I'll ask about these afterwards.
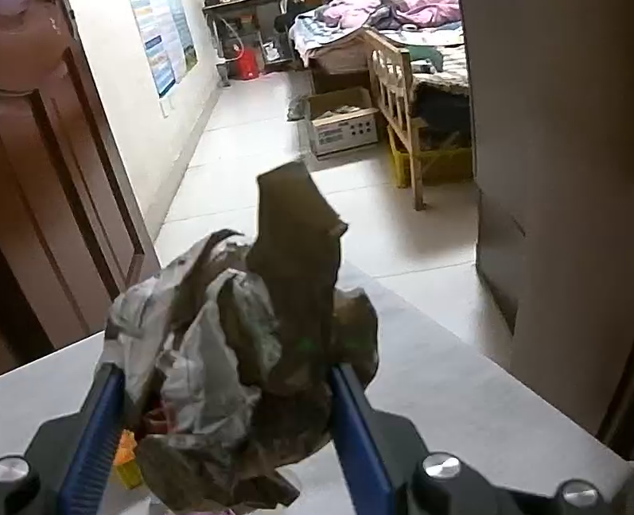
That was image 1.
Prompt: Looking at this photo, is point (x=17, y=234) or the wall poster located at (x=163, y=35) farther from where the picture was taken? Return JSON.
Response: {"value": "wall poster located at (x=163, y=35)"}

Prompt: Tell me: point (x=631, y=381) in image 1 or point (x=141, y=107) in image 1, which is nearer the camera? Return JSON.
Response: {"value": "point (x=631, y=381) in image 1"}

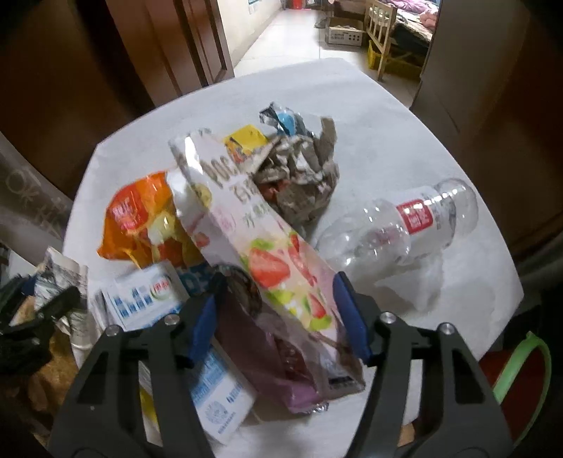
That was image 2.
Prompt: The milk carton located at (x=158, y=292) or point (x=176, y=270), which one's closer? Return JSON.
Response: {"value": "milk carton located at (x=158, y=292)"}

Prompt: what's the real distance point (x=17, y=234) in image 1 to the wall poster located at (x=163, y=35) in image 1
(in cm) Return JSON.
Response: {"value_cm": 204.6}

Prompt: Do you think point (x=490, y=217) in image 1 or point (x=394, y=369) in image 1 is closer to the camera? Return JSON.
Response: {"value": "point (x=394, y=369) in image 1"}

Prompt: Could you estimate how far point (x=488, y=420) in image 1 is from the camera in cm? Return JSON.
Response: {"value_cm": 40.3}

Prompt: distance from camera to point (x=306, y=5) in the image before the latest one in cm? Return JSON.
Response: {"value_cm": 373.5}

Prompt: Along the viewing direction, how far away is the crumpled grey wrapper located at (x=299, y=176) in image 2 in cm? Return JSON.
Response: {"value_cm": 15.2}

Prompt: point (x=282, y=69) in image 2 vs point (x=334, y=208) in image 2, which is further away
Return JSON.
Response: {"value": "point (x=282, y=69) in image 2"}

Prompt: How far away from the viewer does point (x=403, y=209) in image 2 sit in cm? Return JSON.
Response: {"value_cm": 13.0}

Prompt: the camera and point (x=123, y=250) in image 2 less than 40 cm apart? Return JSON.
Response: {"value": true}

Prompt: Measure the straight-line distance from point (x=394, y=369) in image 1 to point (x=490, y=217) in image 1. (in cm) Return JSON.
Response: {"value_cm": 77.0}

